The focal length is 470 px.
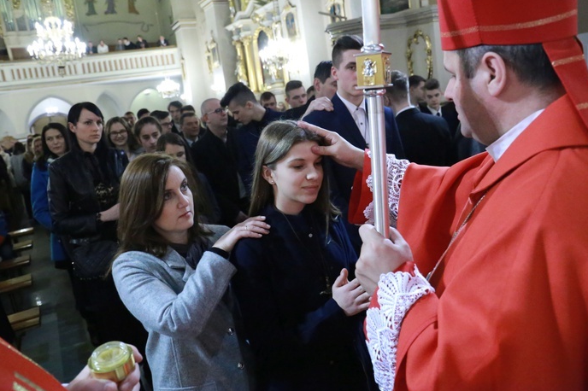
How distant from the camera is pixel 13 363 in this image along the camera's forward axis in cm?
78

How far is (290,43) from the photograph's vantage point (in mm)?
10816

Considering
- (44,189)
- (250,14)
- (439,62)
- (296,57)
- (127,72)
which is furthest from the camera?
(127,72)

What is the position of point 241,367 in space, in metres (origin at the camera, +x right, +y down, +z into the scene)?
(-0.18, 0.60, 1.64)

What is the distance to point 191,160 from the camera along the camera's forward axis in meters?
3.34

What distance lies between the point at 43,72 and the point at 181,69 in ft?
17.1

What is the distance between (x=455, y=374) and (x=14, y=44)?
21.7m

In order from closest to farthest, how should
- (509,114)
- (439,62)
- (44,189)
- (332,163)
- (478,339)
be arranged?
(478,339), (509,114), (332,163), (44,189), (439,62)

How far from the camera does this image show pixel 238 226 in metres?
1.64

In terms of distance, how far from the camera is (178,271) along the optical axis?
1674mm

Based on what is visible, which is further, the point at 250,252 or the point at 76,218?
the point at 76,218

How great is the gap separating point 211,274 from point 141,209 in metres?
0.40

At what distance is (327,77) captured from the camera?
379 cm

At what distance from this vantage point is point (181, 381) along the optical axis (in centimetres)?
157

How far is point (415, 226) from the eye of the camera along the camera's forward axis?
56.0 inches

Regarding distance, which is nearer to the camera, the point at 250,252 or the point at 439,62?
the point at 250,252

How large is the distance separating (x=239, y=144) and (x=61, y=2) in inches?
787

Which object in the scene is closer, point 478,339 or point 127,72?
point 478,339

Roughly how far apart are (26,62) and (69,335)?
16657 millimetres

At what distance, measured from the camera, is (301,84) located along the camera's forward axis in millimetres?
5870

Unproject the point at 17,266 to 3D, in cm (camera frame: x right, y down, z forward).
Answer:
(-312, 80, 526)

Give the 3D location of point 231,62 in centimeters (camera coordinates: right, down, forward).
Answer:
(-218, -461, 1617)

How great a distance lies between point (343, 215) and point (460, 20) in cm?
156
